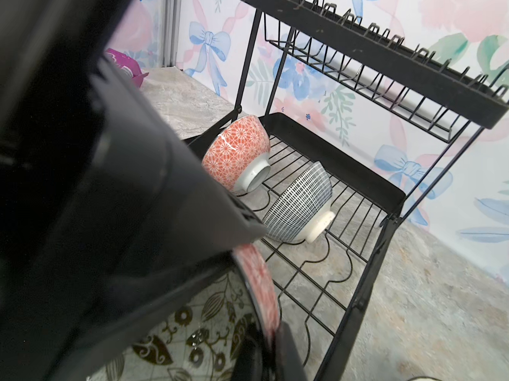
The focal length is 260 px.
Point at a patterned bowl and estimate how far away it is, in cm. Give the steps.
Location: (298, 217)
Opposite edges: (276, 239), (330, 183)
Size in pixels = sqrt((330 - 276)**2 + (239 - 183)**2) = 78 px
Actual size ~ 9.4 cm
Depth = focal length * actual size / size in pixels = 260 * 9.4 / 78 = 31.3 cm
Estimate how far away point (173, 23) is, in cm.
69.4
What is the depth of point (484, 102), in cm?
19.0
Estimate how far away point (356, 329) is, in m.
0.234
